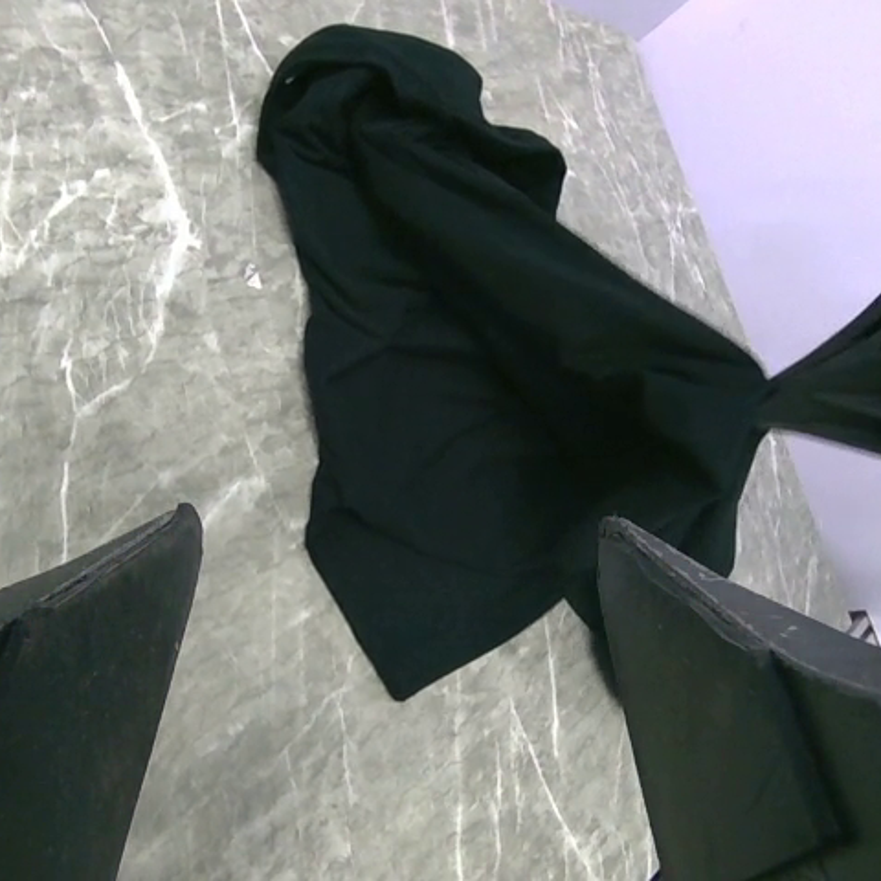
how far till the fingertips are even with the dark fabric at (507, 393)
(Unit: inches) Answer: 9.4
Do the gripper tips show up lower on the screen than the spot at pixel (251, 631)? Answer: no
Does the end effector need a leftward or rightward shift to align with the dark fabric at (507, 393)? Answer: right
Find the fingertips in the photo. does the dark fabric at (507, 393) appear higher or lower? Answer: higher
